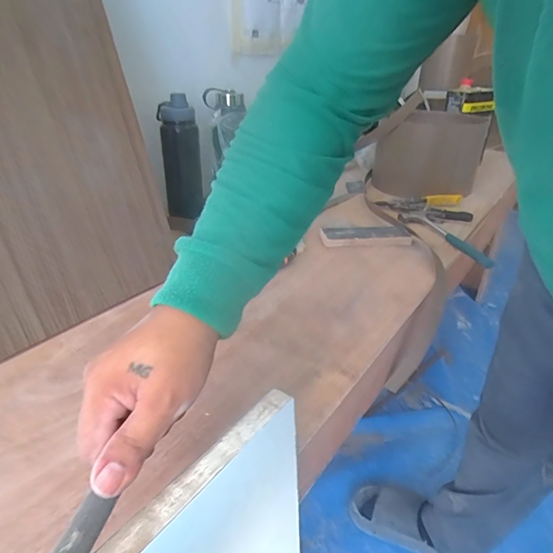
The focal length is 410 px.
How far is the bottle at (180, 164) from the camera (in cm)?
87.2
